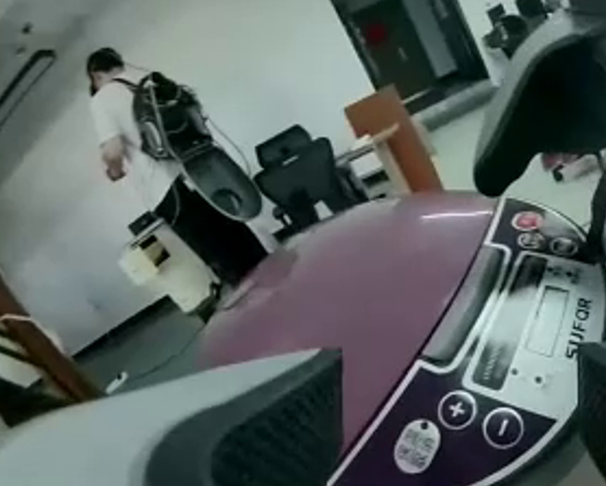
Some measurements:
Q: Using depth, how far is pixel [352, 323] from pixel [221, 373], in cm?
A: 11.8 cm
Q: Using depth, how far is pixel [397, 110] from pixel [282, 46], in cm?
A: 105.2 cm
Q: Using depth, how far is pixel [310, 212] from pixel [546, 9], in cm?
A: 303.4 cm
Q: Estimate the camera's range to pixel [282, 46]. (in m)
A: 2.429 m
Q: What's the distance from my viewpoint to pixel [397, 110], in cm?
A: 239.4 cm
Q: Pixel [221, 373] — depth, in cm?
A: 8.1 cm
